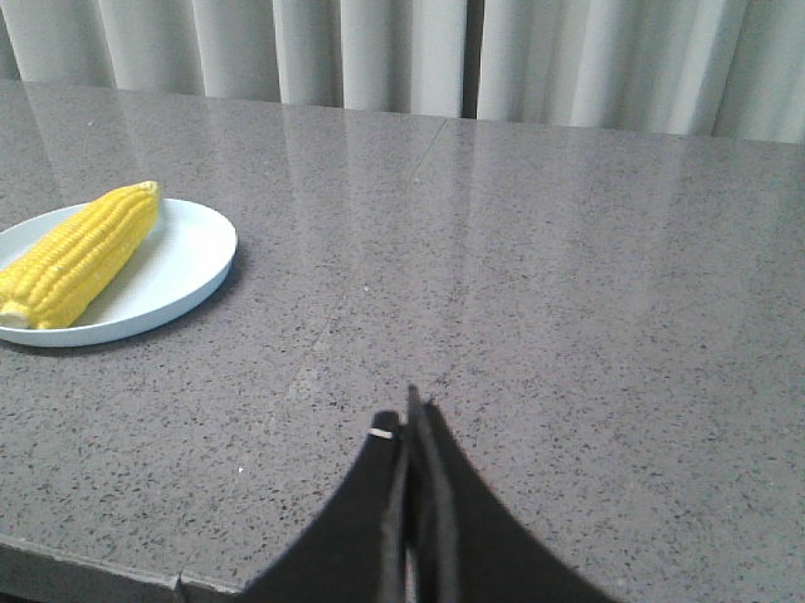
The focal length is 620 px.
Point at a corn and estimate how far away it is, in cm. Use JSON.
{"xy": [48, 288], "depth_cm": 37.7}
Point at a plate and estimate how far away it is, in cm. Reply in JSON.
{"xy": [180, 263], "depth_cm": 46.8}
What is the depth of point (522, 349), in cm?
38.6
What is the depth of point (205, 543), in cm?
27.3
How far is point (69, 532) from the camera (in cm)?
27.7
